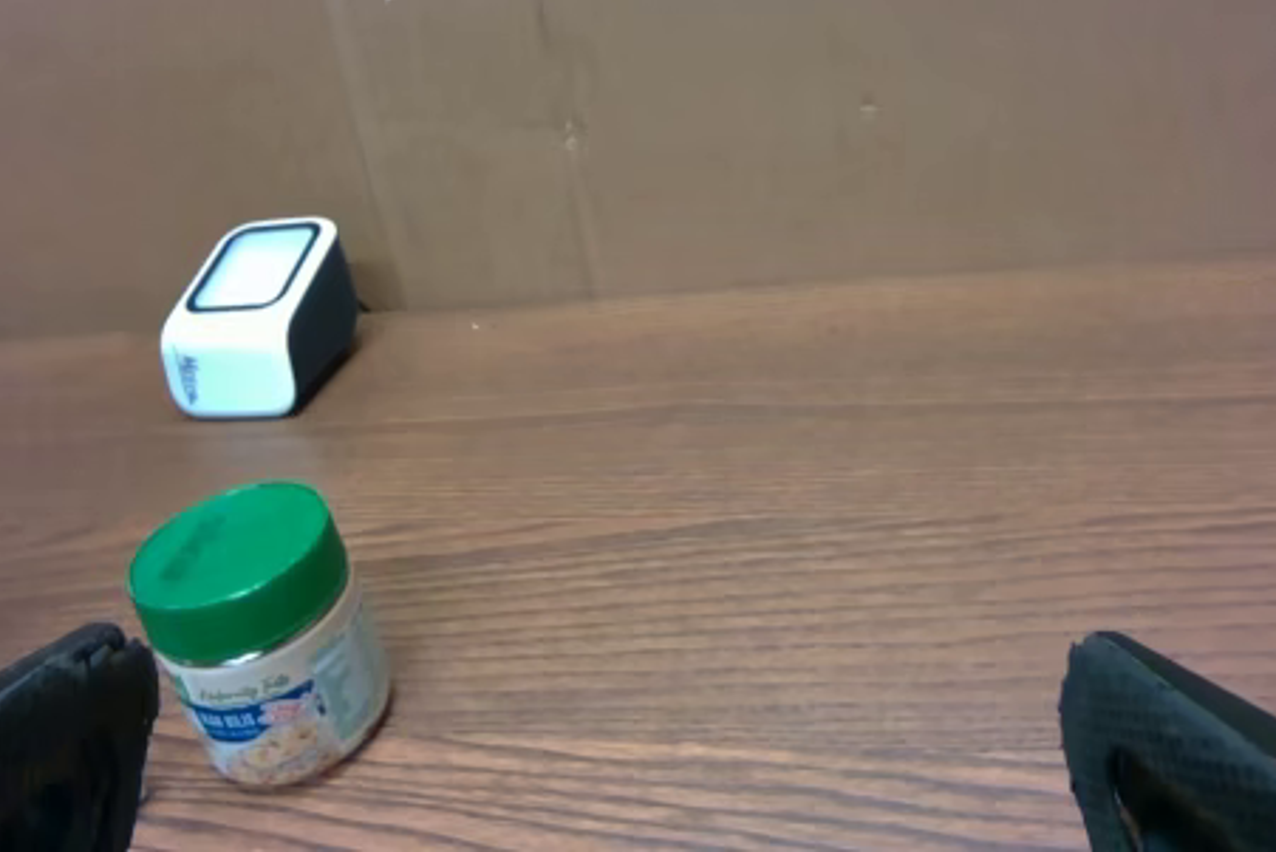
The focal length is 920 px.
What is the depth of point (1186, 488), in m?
0.380
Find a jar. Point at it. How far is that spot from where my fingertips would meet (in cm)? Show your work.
Where the fingertips would meet: pixel (623, 676), depth: about 9.5 cm
Jar: pixel (247, 595), depth: about 27.9 cm
Forward = object depth - fingertip depth = 27.9 - 9.5 = 18.4 cm
Right of the fingertips: about -11.5 cm
Down from the fingertips: about 4.4 cm
Distance = sqrt(forward^2 + right^2 + down^2) = sqrt(18.4^2 + (-11.5)^2 + 4.4^2) = 22.1 cm
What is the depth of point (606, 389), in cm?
53.3
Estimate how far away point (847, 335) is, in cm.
54.5
